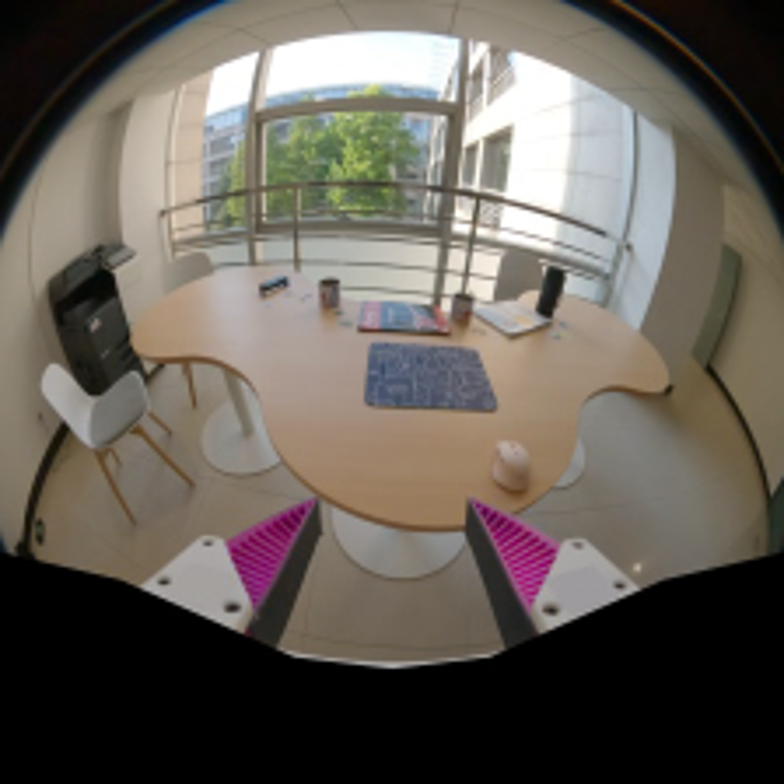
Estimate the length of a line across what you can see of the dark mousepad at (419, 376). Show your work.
True size ≈ 30.7 cm
Endpoints: (365, 374), (488, 379)
Size in pixels = √((488 - 365)² + (379 - 374)²) = 123 px
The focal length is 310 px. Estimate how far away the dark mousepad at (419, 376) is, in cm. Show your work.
Depth = focal length × true size / size in pixels = 310 × 30.7 / 123 = 77.4 cm
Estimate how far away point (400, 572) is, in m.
1.052
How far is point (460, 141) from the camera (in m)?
1.584
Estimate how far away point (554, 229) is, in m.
1.944
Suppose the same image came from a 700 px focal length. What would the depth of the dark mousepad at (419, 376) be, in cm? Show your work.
Depth = focal length × true size / size in pixels = 700 × 30.7 / 123 = 174.7 cm
